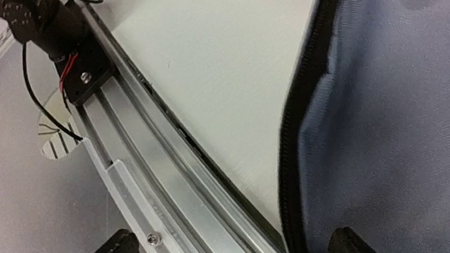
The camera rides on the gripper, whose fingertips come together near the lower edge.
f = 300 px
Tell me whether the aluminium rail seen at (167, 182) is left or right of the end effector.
left

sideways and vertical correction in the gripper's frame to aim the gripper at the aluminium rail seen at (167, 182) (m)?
0.064m to the left; 0.092m down

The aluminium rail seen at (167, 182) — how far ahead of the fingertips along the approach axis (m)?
0.128m

